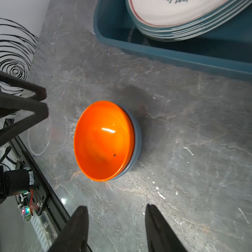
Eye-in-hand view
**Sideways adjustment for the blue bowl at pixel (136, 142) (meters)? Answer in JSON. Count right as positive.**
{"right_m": 0.03}

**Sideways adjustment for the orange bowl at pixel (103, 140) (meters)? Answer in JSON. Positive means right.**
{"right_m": -0.02}

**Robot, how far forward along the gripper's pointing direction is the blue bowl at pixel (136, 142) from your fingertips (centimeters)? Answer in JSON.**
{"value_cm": 12}

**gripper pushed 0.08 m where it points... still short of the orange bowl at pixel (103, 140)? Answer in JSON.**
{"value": true}

